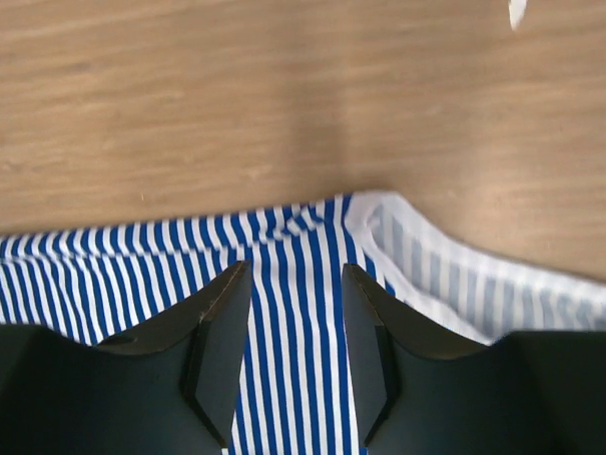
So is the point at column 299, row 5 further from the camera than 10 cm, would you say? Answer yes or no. yes
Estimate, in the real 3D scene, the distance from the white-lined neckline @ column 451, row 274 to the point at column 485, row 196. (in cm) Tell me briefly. 4.3 cm or so.
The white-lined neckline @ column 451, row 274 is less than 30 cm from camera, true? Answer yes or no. yes
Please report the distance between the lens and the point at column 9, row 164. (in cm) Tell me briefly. About 24.0 cm from the camera.
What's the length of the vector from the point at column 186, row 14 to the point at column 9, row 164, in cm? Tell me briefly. Close to 14.8 cm.
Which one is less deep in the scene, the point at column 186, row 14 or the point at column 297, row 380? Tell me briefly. It looks like the point at column 186, row 14 is nearer.
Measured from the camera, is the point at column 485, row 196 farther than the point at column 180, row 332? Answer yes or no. yes
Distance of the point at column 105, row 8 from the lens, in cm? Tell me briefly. Looks like 20.6 cm.
